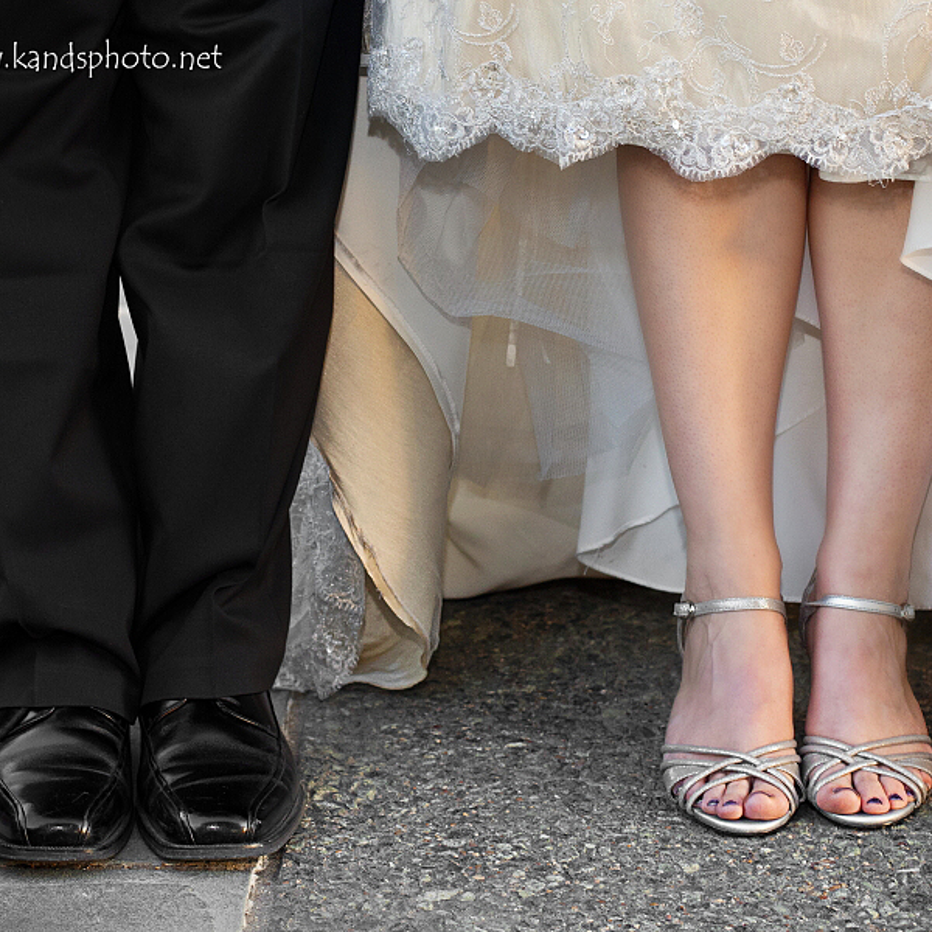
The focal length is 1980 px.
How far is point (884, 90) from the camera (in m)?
1.266
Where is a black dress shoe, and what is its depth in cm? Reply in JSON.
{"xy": [52, 785], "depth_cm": 129.8}
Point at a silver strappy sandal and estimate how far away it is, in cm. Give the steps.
Pixel: (864, 754)
Opposite edges: (842, 595), (876, 825)
Apparent size = √((876 - 842)² + (825 - 595)²) = 232 px
Physical size ≈ 16.2 cm
Depth = focal length · physical size / apparent size = 1980 · 16.2 / 232 = 138.3 cm
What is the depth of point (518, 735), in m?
1.481
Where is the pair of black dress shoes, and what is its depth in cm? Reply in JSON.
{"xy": [170, 796], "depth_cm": 131.3}
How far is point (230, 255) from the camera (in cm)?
131.0
